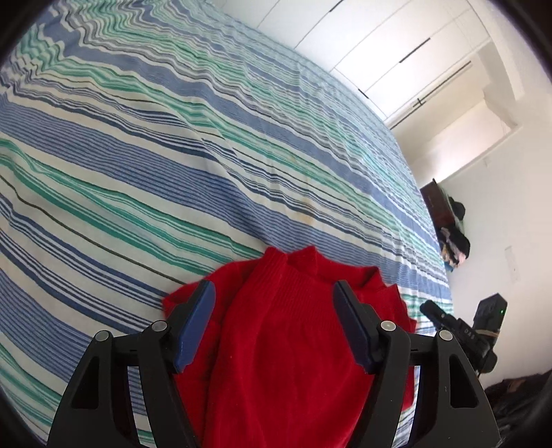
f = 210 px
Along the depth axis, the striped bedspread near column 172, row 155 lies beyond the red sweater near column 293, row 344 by 1.1 inches.
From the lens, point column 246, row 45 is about 22.4 inches away.
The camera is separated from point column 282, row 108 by 16.2 inches.
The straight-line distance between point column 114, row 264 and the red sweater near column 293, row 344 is 6.9 inches.
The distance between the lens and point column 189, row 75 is 11.4 inches.
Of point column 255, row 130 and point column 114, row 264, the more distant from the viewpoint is point column 255, row 130.
